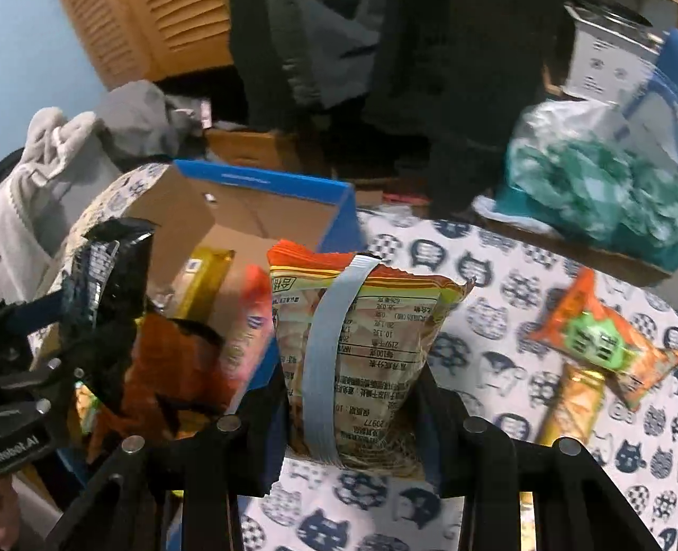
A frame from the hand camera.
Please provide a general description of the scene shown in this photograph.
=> A black gripper holds a packaged snack with a pale strip across it above a surface covered in cat-patterned fabric. An open cardboard box containing various colourful packets stands to the left, and further packets lie on the fabric to the right. Clothing, bags and other household items are visible in the background.
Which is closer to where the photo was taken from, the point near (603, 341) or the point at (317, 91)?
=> point near (603, 341)
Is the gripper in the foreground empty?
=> No, it is not.
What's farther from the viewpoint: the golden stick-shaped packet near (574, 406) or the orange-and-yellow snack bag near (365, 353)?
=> golden stick-shaped packet
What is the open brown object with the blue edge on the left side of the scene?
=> It is an open cardboard box holding several packets.
